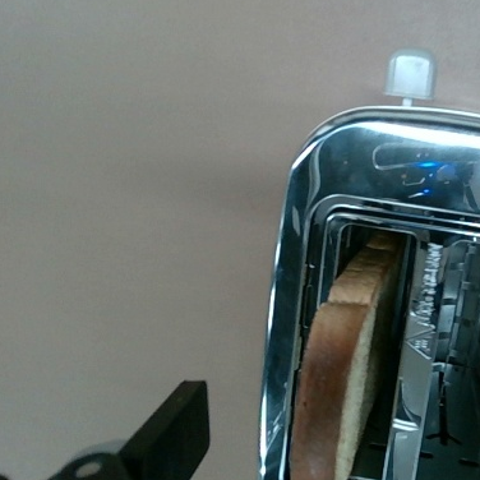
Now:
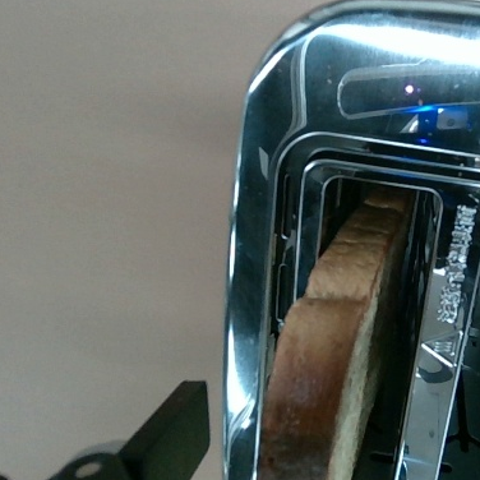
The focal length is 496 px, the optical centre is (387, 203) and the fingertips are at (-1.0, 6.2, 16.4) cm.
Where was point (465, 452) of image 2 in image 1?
[444, 445]
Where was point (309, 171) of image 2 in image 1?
[330, 221]
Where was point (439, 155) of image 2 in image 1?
[418, 210]
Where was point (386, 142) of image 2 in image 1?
[383, 201]
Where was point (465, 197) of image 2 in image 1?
[434, 237]
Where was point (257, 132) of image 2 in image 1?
[297, 194]
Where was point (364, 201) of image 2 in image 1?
[366, 244]
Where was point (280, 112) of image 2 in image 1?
[312, 182]
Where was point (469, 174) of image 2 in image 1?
[437, 222]
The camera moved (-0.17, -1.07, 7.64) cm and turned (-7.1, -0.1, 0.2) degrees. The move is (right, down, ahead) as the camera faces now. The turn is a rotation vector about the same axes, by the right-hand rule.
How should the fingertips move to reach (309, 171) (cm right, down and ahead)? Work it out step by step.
In image 1: (330, 221)
Lens distortion: small
Corrected for the turn = (330, 221) rotated by (7.1, 0.1, -0.2) degrees = (331, 160)
Shift in x = 331 − 309 = 22 px
Pixels from centre = 331 − 387 = -56 px
Depth = (focal length × move right − pixels from centre × move ahead) / shift = (496 × (-0.17) − (-56) × 7.64) / 22 = (-84.32 − (-427.84)) / 22 = 343.52 / 22 = 15.6 cm
Right of the camera = (x − centre x) × depth / focal length = (309 − 387) × 15.6 / 496 = -2.5 cm
Down from the camera = (y − centre y) × depth / focal length = (171 − 203) × 15.6 / 496 = -1.0 cm
Offset = (right, down, depth) − fingertips = (-2.5, -1.0, 15.6) − (-1.0, 6.2, 16.4) = (-1.5, -7.2, -0.8) cm
Between the fingers? no
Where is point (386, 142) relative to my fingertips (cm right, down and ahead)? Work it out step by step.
In image 1: (383, 201)
Lens distortion: small
Corrected for the turn = (383, 201) rotated by (7.1, 0.1, -0.2) degrees = (384, 139)
Shift in y = 139 − 142 = -3 px, too small to triangulate
Depth by eye ≈ 14.5 cm
Right of the camera = (x − centre x) × depth / focal length = (386 − 387) × 14.5 / 496 = 0.0 cm
Down from the camera = (y − centre y) × depth / focal length = (142 − 203) × 14.5 / 496 = -1.8 cm
Offset = (right, down, depth) − fingertips = (0.0, -1.8, 14.5) − (-1.0, 6.2, 16.4) = (1.0, -8.0, -1.9) cm
Between the fingers? no
